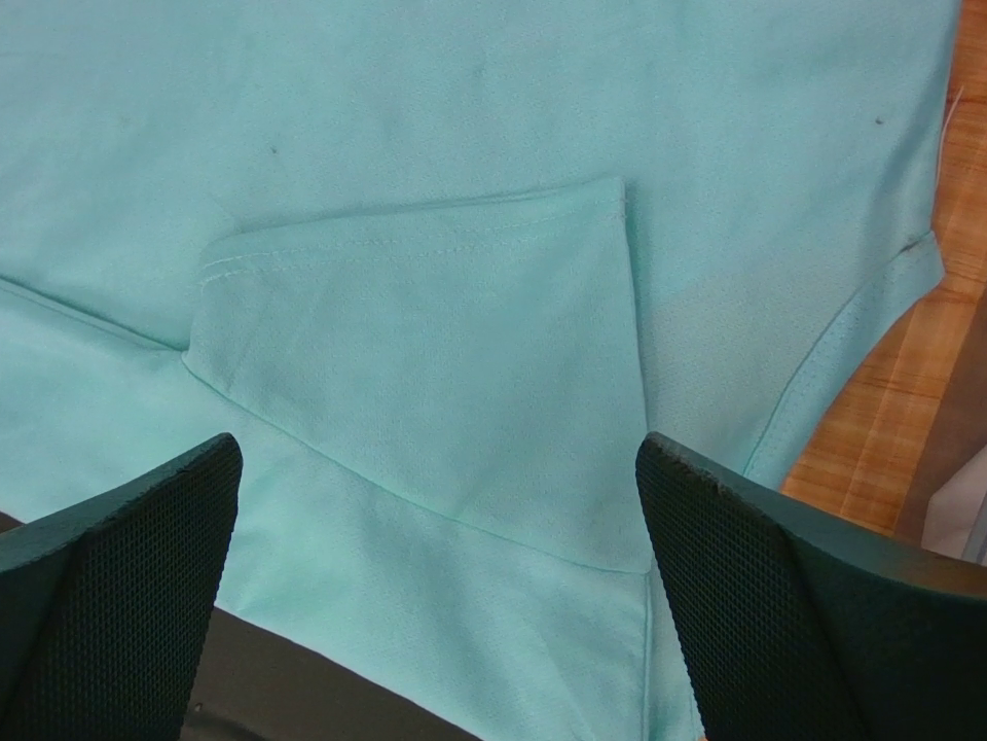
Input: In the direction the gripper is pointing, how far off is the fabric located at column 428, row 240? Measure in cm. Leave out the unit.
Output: 11.3
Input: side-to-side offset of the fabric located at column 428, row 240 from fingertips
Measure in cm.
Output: 0.6 to the left
